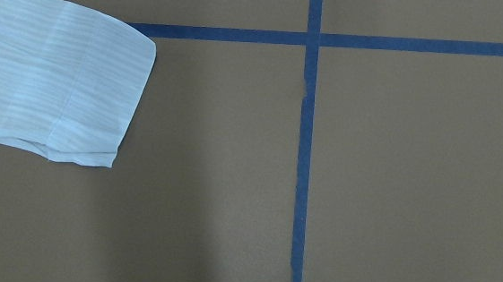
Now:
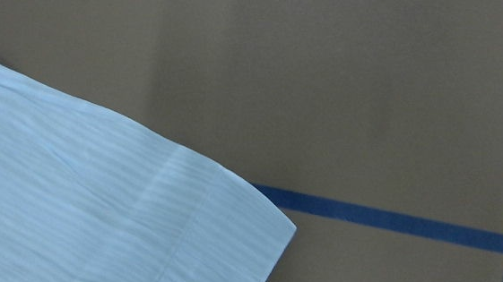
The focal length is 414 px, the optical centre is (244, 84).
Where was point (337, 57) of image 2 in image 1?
out of view
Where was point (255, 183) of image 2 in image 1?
[127, 22]
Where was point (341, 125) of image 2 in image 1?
out of view
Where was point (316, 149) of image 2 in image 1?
out of view
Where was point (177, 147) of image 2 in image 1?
[66, 3]
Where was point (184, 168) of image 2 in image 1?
[74, 18]
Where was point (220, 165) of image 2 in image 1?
[99, 12]
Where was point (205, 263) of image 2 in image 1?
[100, 81]
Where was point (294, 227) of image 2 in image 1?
[158, 48]
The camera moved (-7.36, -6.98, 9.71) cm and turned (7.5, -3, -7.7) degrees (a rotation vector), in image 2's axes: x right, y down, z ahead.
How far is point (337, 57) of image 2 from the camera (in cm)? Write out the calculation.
Same point in image 1: out of view, so can't triangulate
Depth ~ 22.7 cm
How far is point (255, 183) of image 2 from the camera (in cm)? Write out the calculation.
Same point in image 1: (127, 22)
Lens distortion: small
Without the rotation = (127, 22) rotated by (-7.5, 3, 7.7) degrees = (157, 64)
Shift in y = 64 - 183 = -119 px
Pixels from centre = 64 - 84 = -20 px
Depth = (focal length * move down - pixels from centre * move ahead) / shift = (414 * (-6.98) - (-20) * 9.71) / (-119) = (-2889.72 - (-194.2)) / (-119) = -2695.52 / (-119) = 22.7 cm
